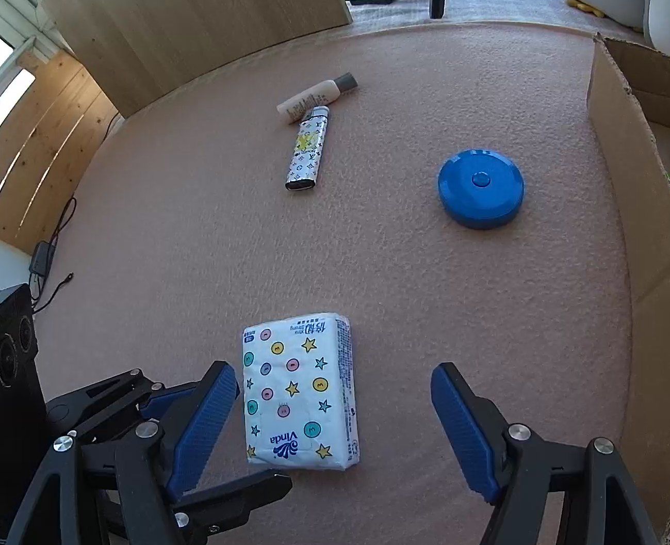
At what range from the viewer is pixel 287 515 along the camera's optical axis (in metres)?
0.14

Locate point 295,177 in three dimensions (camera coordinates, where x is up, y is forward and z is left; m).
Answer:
(0.066, 0.214, 0.027)

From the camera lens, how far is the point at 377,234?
185 mm

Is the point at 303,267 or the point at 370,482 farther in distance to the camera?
the point at 303,267

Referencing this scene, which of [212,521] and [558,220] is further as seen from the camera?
[558,220]

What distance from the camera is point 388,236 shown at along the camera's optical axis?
0.596 feet

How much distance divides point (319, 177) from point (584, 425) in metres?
0.22

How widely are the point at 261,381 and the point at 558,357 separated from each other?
14.6 centimetres

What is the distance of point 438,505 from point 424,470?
2.0cm

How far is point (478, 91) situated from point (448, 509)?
26.9 centimetres

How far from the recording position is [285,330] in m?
0.15

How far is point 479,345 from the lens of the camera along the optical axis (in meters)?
0.14

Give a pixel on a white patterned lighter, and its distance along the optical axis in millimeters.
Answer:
(308, 156), 219 millimeters

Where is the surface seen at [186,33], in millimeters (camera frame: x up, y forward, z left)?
(378, 356, 230)

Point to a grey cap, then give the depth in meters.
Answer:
(345,82), 0.237 meters

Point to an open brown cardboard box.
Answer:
[639,254]

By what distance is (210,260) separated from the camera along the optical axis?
0.766 feet

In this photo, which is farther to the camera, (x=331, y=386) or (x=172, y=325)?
(x=172, y=325)

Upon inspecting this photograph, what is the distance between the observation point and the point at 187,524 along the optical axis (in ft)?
0.26

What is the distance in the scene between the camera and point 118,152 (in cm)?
46.6
